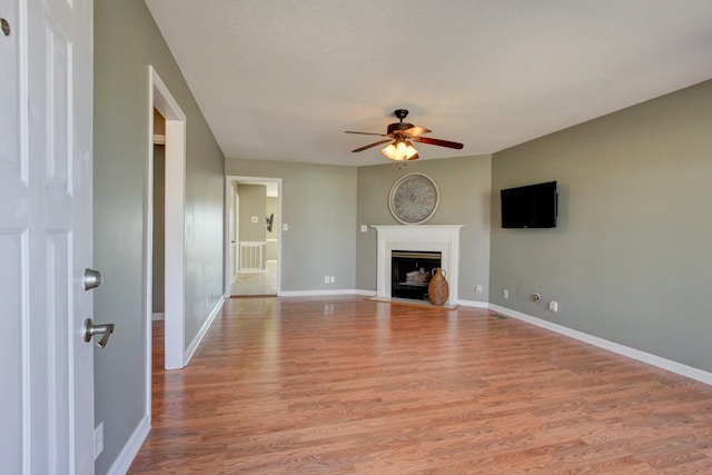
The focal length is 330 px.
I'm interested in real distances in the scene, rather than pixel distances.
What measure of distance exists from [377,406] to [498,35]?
8.15 feet

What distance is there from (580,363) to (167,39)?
412 centimetres

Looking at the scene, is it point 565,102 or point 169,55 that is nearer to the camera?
point 169,55

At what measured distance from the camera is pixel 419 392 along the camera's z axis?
2.41 m

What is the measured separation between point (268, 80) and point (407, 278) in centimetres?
400

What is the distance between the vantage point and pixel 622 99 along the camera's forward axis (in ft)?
9.89

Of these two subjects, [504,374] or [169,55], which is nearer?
[169,55]

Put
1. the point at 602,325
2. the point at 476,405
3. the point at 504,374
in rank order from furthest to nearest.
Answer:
the point at 602,325 > the point at 504,374 > the point at 476,405

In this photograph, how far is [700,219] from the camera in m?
2.69

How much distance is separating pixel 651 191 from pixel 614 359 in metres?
1.58

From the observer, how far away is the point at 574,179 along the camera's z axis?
3.75 metres

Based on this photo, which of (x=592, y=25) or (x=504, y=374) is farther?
(x=504, y=374)

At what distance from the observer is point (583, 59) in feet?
7.65

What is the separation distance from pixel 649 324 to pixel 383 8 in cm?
346

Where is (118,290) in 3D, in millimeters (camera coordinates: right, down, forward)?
(-1083, 244, 1521)

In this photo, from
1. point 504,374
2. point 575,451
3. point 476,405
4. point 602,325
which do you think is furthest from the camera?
point 602,325

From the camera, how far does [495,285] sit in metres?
4.98

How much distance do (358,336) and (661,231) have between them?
2987mm

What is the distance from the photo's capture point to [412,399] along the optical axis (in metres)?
2.30

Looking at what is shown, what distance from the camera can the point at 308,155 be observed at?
17.3ft

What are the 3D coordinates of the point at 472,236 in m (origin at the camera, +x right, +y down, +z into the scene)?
(1.81, -0.02, 5.20)

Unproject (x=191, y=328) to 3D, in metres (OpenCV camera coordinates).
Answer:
(-1.50, 0.83, 3.05)

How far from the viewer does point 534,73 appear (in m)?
2.54
